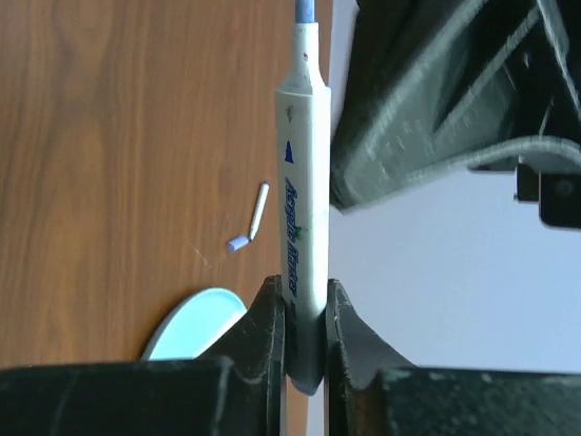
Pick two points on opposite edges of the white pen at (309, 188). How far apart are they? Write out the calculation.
Actual size ≈ 1.2 cm
Edges: (278, 188), (328, 188)
Size in the image = 328 - 278 = 50 px
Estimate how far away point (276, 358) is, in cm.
8.1
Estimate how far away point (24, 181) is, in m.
0.256
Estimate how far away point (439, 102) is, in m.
0.120
